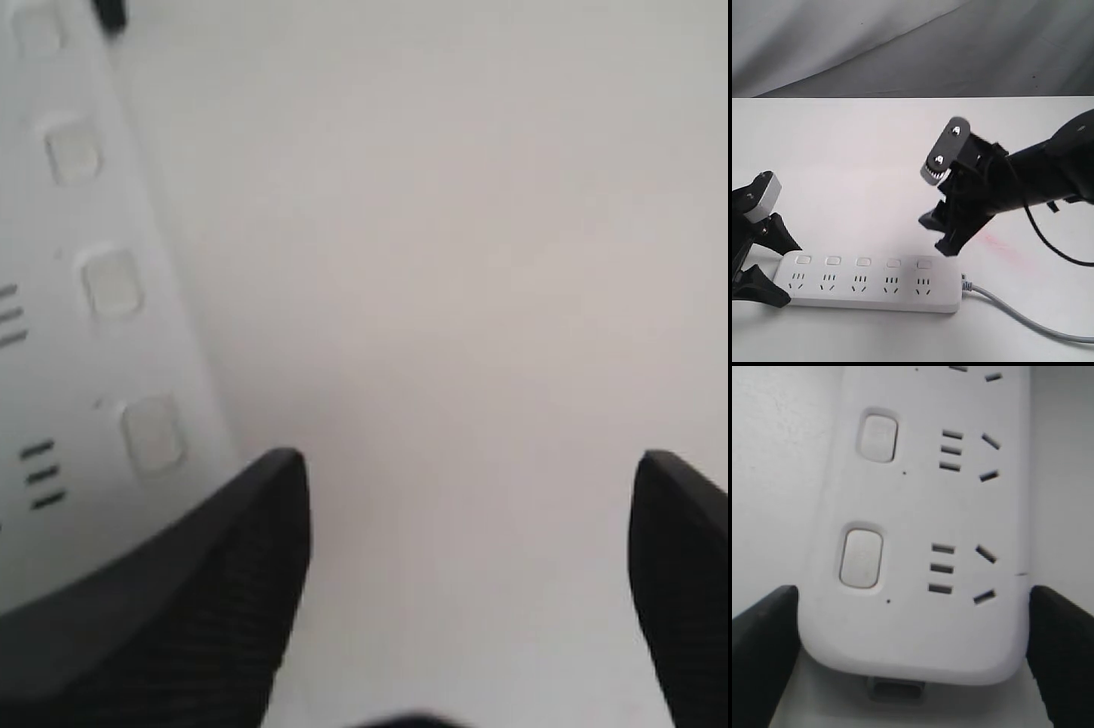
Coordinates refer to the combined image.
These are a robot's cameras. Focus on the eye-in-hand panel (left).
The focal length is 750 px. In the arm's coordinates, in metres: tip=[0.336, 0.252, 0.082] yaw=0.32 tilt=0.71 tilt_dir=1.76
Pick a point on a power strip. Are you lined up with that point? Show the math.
Power strip: pixel (38, 303)
Where the gripper would land if lowered straight down: (418, 567)
Offset right in the picture ≈ -0.101 m
Offset up in the picture ≈ 0.062 m
Picture right, in the arm's axes = (cos(yaw), sin(yaw)) = (cos(0.32), sin(0.32)) = (0.949, 0.315)
Picture up, in the arm's axes = (-sin(yaw), cos(yaw)) = (-0.315, 0.949)
Move = offset right * picture right + offset up * picture up = -0.101 * (0.949, 0.315) + 0.062 * (-0.315, 0.949) = (-0.115, 0.027) m
Goal = tip + move = (0.336, 0.252) + (-0.115, 0.027) = (0.221, 0.279) m
Distance to move = sqrt((-0.115)^2 + 0.027^2) = 0.118 m
Lined up (within 0.02 m)? 0.118 >= 0.02, so no
